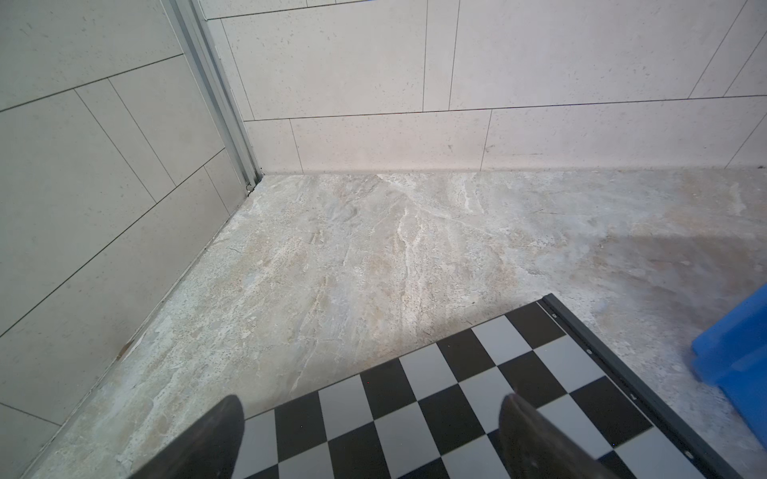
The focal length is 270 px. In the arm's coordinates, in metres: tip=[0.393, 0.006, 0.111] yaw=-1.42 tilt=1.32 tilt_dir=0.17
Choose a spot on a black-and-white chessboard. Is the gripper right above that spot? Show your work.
Black-and-white chessboard: pixel (406, 420)
Spot straight below the gripper: (388, 452)
Error right in the picture: about 0.010 m
Error up in the picture: about 0.013 m
Picture right, in the arm's axes = (cos(yaw), sin(yaw)) = (cos(-1.42), sin(-1.42)) = (0.150, -0.989)
Picture up, in the arm's axes = (-sin(yaw), cos(yaw)) = (0.989, 0.150)
Move = error right * picture right + error up * picture up = 0.010 * (0.150, -0.989) + 0.013 * (0.989, 0.150) = (0.014, -0.008) m
Goal = tip + move = (0.393, 0.006) + (0.014, -0.008) = (0.407, -0.002) m
Distance to move = sqrt(0.014^2 + (-0.008)^2) = 0.016 m
Lined up (within 0.02 m)? 0.016 < 0.02, so yes
